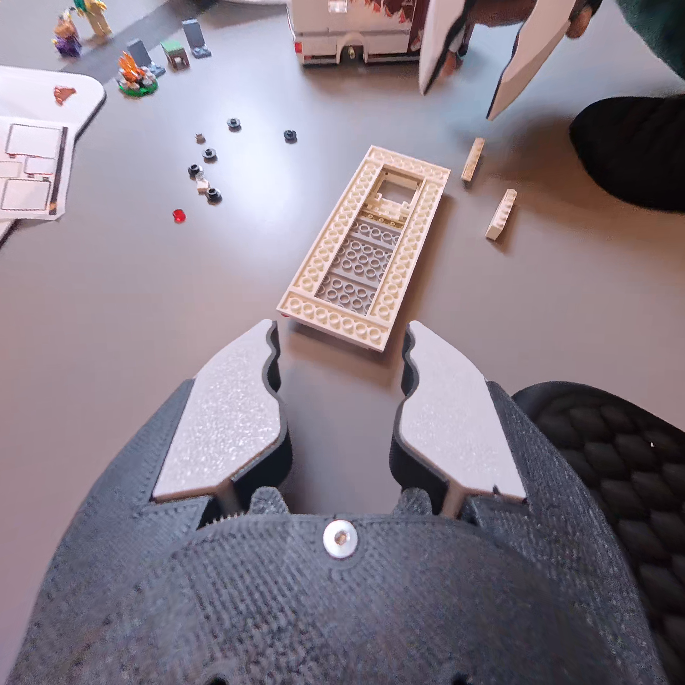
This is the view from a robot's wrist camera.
<question>Please report how much more distance separates the camera from the point at [0, 198] than from the point at [415, 344]. Roughly is fine.</question>
<answer>8 cm</answer>
<question>For my depth test, please say which of the point at [18, 228] and the point at [505, 133] is the farther object.</question>
<answer>the point at [505, 133]</answer>
<question>Nearer to camera: the point at [105, 187], or the point at [70, 307]?</question>
<answer>the point at [70, 307]</answer>
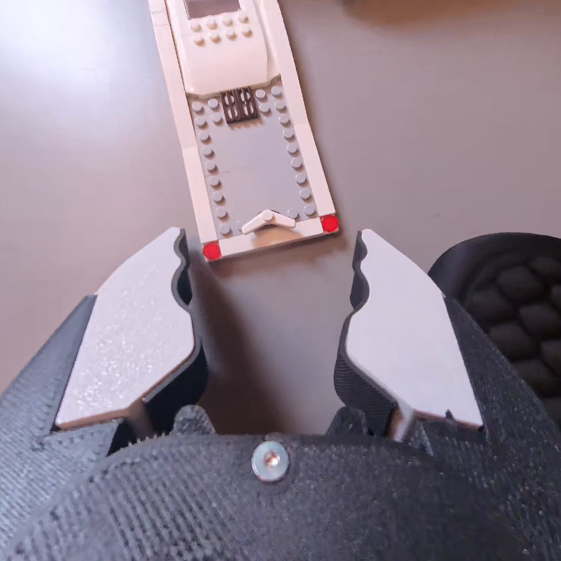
<question>Please report how much more distance separates the camera from the point at [219, 22] than from the point at [462, 401]. Roughly is fine.</question>
<answer>8 cm</answer>
<question>For my depth test, please say which of the point at [75, 411] and the point at [330, 161] is the farther object.</question>
<answer>the point at [330, 161]</answer>
